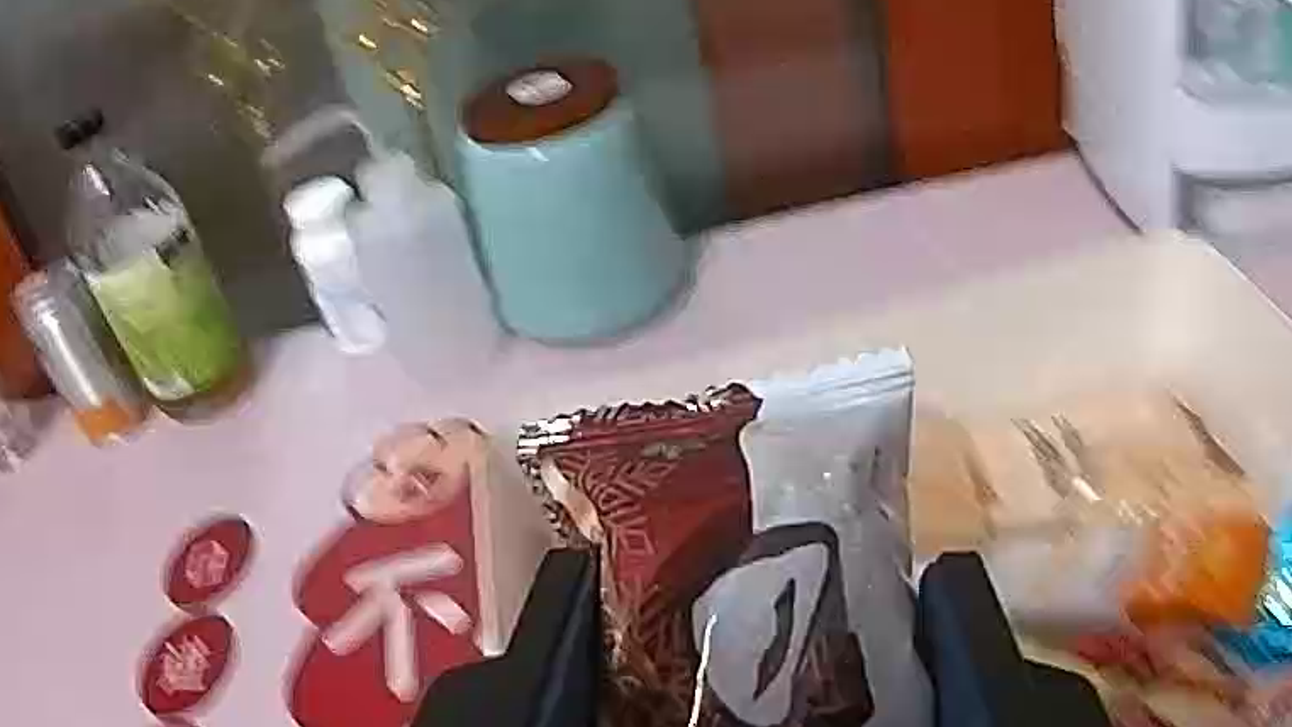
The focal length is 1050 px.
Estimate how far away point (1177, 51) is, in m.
0.459
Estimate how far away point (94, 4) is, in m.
0.533
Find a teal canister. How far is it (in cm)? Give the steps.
Pixel: (579, 246)
Edges: (525, 70), (610, 335)
Size in the image = sqrt((610 - 525)**2 + (335 - 70)**2) = 278 px
Real size ~ 15.1 cm
Distance = focal length * real size / size in the image = 1050 * 15.1 / 278 = 57.0 cm
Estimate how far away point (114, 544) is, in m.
0.494
